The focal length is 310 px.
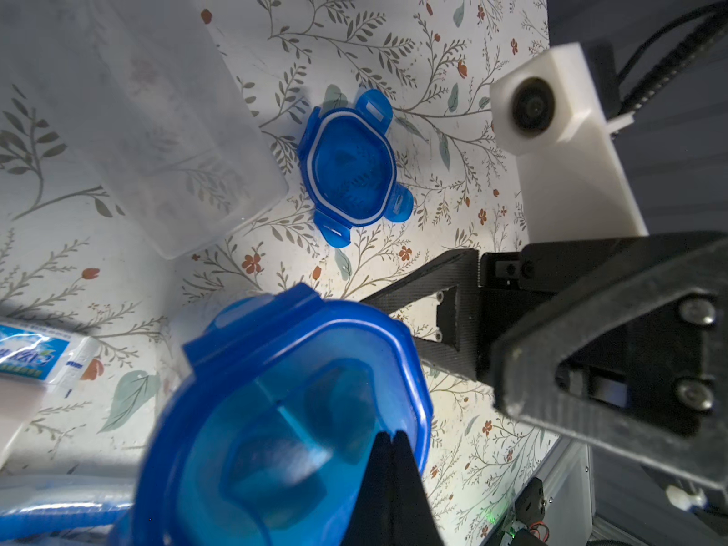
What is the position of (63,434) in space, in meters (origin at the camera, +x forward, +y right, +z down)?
(0.169, -0.154, 0.078)

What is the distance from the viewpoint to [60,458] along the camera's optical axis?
0.17 meters

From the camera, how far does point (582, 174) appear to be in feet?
0.37

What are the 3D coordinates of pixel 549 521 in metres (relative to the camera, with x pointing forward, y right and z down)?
(0.491, 0.313, 0.392)

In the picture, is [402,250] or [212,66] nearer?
[212,66]

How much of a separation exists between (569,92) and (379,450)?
125mm

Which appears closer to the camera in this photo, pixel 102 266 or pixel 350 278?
pixel 102 266

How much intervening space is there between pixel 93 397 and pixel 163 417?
15.1 centimetres

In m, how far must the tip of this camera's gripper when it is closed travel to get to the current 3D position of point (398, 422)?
0.008

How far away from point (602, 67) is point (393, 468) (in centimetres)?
14.3

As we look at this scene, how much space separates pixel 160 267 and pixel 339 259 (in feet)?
0.39

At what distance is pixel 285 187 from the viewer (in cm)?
22.4

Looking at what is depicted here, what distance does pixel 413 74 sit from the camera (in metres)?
0.29

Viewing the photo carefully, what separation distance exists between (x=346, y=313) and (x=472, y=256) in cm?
8.9

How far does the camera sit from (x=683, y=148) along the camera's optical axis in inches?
14.90

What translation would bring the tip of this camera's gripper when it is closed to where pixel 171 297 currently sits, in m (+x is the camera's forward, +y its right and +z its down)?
(0.096, -0.121, -0.037)

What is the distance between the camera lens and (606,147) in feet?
0.34

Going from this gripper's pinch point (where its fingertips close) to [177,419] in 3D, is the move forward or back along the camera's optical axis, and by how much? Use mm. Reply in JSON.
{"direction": "back", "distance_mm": 28}

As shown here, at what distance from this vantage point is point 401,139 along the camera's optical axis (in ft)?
0.93

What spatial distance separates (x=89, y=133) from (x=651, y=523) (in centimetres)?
93.6

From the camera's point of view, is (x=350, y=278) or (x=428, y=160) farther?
(x=428, y=160)

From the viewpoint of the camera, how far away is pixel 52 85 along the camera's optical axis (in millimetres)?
160

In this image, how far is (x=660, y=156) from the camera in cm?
39.8

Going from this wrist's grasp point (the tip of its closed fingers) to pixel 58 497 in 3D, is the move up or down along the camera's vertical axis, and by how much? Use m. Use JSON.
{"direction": "down", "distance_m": 0.053}

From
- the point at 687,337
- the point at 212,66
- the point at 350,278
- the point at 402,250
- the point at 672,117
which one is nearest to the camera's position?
the point at 687,337

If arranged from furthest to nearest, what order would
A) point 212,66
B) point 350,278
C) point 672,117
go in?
1. point 672,117
2. point 350,278
3. point 212,66

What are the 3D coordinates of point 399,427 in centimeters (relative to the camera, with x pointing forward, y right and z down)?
(10.1, 1.2, 4.8)
